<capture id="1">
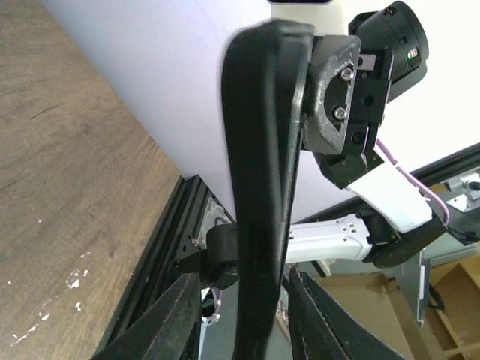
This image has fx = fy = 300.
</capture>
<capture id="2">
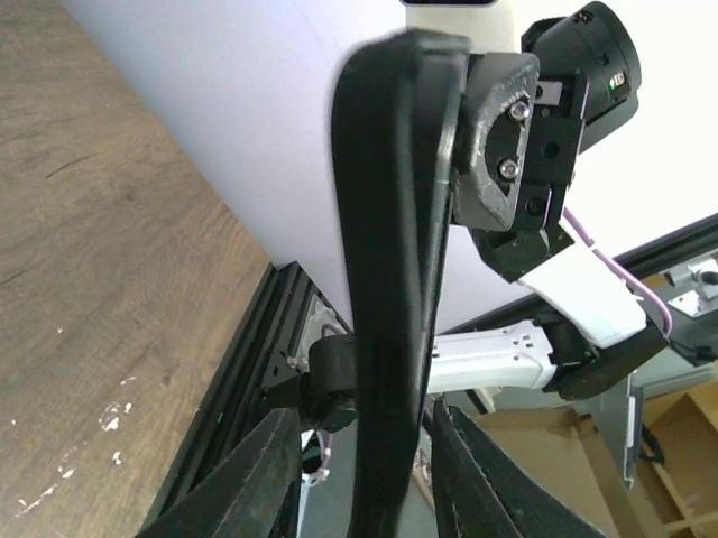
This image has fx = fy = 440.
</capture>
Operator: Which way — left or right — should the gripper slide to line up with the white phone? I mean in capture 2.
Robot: right
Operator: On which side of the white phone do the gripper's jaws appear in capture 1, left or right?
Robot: left
